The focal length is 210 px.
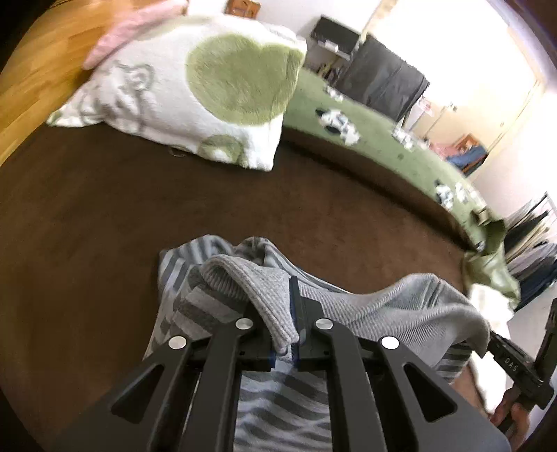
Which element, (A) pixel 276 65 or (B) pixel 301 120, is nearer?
(A) pixel 276 65

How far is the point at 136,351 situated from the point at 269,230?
28.1 cm

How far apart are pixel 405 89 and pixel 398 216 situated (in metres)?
0.870

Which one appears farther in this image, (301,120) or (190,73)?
(301,120)

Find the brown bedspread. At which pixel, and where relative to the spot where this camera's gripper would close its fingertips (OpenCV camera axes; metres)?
(104, 209), offset (-0.293, -0.072, 0.140)

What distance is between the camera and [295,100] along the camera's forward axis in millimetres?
462

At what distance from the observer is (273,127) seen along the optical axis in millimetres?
379

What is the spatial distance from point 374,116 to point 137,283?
2.457ft

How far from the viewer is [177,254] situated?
0.270 m

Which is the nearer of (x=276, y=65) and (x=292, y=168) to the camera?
(x=276, y=65)

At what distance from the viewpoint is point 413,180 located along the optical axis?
0.489m

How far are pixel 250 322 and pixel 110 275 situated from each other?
26.7 centimetres

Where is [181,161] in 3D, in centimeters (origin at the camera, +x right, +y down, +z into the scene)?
(-19.5, -14.2, 38.4)

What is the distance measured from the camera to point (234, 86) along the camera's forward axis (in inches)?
13.32

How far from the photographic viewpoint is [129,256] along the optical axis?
0.253 meters

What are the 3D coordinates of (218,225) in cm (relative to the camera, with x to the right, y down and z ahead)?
(-9.7, -0.9, 33.5)

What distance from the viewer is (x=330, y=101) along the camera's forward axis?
0.526m

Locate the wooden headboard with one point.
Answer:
(31, 80)

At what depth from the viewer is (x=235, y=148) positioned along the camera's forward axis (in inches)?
14.53

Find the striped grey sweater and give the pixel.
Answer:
[216, 306]
